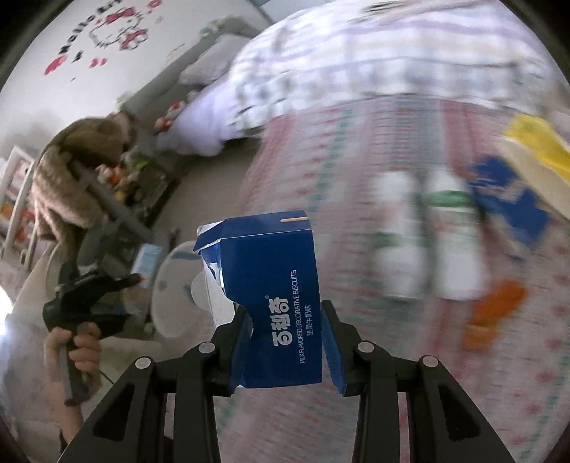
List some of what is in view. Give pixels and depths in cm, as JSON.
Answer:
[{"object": "torn blue biscuit box", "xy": [270, 291], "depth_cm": 11.0}, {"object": "bin", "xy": [175, 285], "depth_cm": 43.0}]

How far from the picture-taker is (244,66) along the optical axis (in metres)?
0.343

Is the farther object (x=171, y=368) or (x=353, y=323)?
(x=353, y=323)

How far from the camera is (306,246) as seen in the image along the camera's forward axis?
110 mm

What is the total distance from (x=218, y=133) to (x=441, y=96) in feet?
2.688

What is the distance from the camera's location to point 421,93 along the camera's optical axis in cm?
18.6

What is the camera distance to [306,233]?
4.31 inches

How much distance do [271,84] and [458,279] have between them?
0.435 meters

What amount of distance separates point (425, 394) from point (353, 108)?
0.371m

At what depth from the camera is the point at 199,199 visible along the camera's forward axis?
3.946 feet

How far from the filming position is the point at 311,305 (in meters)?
0.111

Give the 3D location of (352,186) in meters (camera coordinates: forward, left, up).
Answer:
(0.237, -0.076, 0.072)

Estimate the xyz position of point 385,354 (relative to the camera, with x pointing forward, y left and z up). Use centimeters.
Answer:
(7.0, -3.7, -4.0)

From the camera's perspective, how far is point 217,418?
19.0 centimetres

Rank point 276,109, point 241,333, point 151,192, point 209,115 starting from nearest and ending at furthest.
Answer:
point 241,333 → point 276,109 → point 209,115 → point 151,192

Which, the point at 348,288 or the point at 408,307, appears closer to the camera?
the point at 408,307

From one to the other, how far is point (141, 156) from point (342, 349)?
184.9 centimetres

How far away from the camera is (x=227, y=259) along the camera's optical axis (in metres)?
0.109
